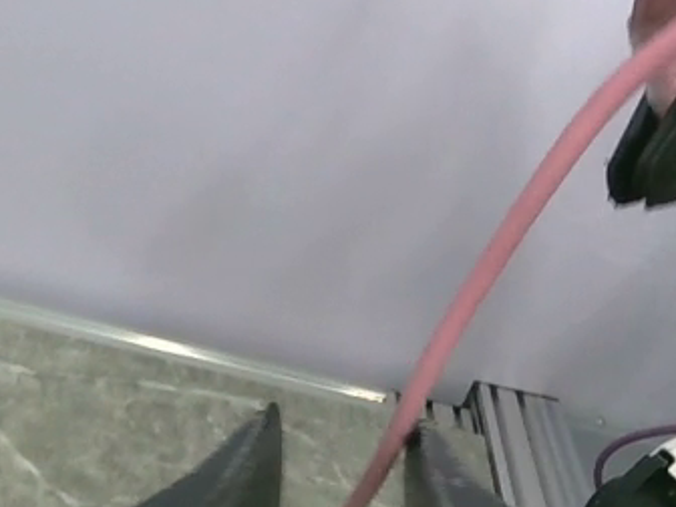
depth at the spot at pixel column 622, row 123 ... 65.6 centimeters
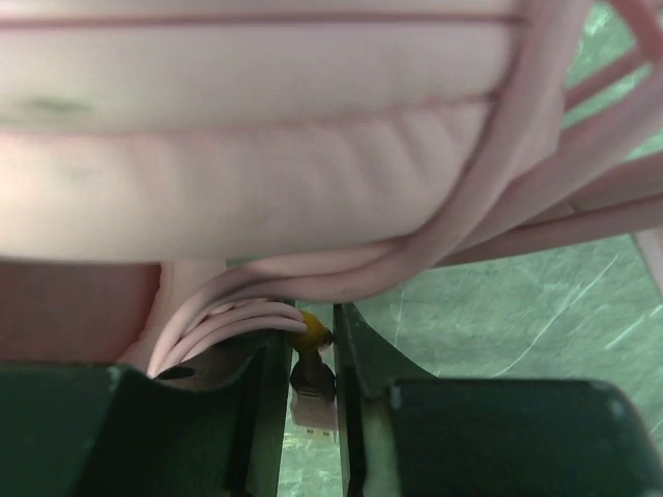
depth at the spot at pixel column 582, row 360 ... 22.3 centimeters
